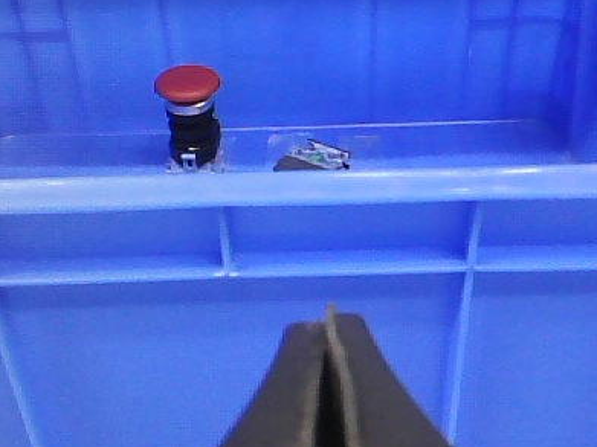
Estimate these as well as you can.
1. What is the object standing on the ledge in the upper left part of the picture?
It appears to be a push button with a mushroom-shaped head.
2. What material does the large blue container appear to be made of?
Apparently plastic.
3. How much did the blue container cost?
The photo cannot show that.
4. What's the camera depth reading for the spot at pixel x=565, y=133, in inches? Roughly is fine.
20 inches
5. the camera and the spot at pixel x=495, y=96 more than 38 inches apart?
no
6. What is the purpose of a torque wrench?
A torque wrench is used to tighten a fastener to a specified torque.
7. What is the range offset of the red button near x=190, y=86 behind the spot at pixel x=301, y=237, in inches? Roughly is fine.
9 inches
